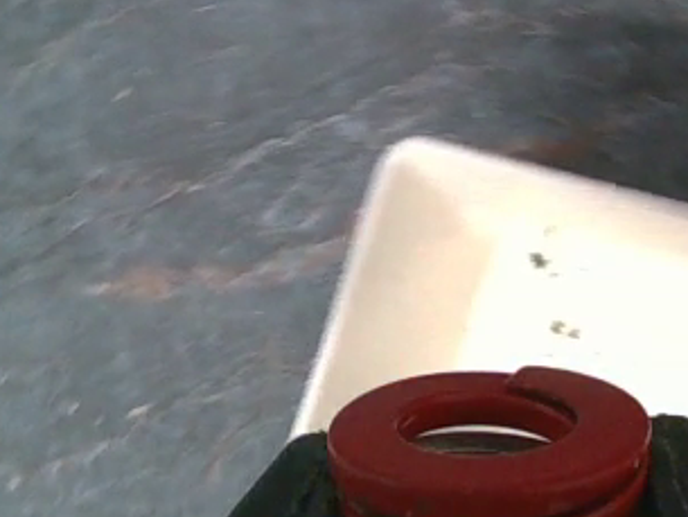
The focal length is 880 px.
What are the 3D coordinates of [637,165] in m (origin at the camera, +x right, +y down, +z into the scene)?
(0.080, -0.025, 0.230)

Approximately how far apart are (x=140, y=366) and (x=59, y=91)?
100 millimetres

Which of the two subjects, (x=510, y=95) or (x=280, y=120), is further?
(x=280, y=120)

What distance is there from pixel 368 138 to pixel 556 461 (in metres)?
0.189

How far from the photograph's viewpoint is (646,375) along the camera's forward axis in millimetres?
220

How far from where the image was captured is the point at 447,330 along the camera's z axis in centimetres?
24.1

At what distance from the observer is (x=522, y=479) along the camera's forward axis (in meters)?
0.079

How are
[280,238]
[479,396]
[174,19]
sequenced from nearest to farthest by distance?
[479,396] < [280,238] < [174,19]

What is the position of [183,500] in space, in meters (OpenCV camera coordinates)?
(-0.045, 0.069, 0.270)

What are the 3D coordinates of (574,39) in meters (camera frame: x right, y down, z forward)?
(0.066, -0.063, 0.241)

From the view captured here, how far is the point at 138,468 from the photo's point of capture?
27.7 centimetres

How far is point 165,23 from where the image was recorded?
29.5 centimetres

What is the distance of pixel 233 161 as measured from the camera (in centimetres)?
27.9

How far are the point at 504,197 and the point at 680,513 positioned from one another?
0.169 metres

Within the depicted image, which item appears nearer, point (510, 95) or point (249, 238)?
point (510, 95)

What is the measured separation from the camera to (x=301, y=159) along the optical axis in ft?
0.885

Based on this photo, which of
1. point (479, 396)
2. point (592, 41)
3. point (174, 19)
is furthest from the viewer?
point (174, 19)

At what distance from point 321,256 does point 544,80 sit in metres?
0.083

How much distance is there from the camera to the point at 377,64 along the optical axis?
264mm

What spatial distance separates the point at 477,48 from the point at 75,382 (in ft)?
0.527

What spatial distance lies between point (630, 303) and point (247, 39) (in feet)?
0.480

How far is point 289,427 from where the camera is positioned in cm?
26.0
